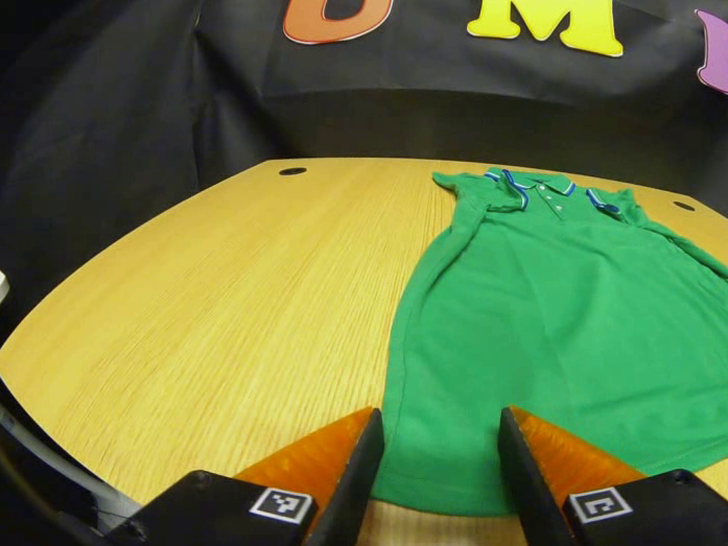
In terms of distance to the camera, which is greater: the pale wooden tabletop at (200, 317) or the green knitted polo shirt at (574, 317)?
1. the pale wooden tabletop 2. the green knitted polo shirt
Answer: 1
The surface at (459, 124) vs the surface at (580, 305), which is nearer the lens?
1. the surface at (459, 124) 2. the surface at (580, 305)
Answer: 2
Between the surface at (372, 223) and the surface at (554, 476), which is at greater depth?
1. the surface at (372, 223) 2. the surface at (554, 476)
Answer: 1
Let me know the depth of the surface at (401, 245).
1. 0.48 metres 2. 0.32 metres 3. 0.72 metres 4. 1.08 metres
Answer: 2
depth of the surface at (282, 255)
1. 0.31 metres 2. 0.09 metres 3. 0.21 metres 4. 0.13 metres
Answer: 1
